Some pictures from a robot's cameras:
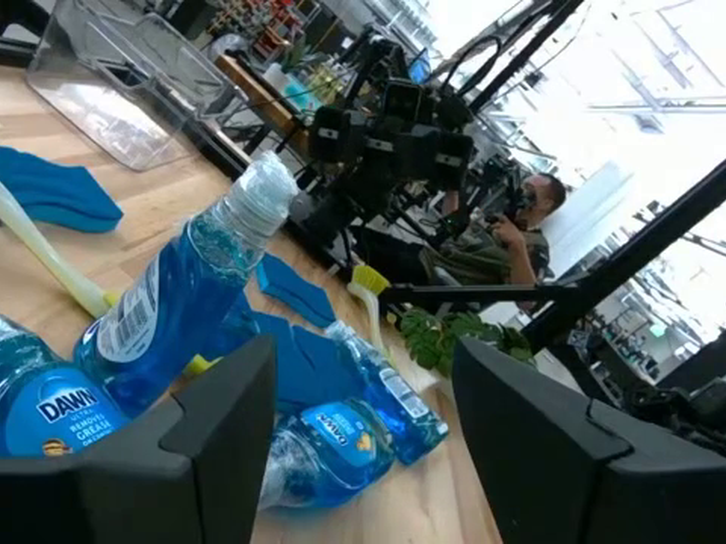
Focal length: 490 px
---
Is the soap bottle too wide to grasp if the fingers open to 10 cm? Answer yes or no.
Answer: No.
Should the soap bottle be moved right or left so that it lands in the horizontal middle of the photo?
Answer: Right.
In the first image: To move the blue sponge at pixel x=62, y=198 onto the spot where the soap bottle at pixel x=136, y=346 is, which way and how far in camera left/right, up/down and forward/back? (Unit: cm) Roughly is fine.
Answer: Right by 11 cm; down by 10 cm; back by 13 cm.
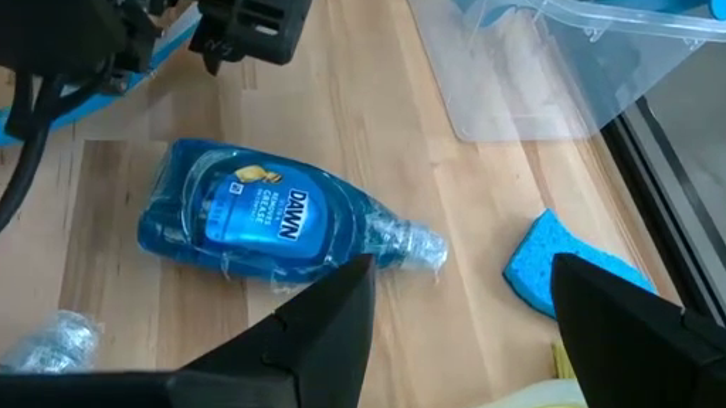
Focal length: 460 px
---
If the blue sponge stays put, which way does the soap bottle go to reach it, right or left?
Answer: Right.
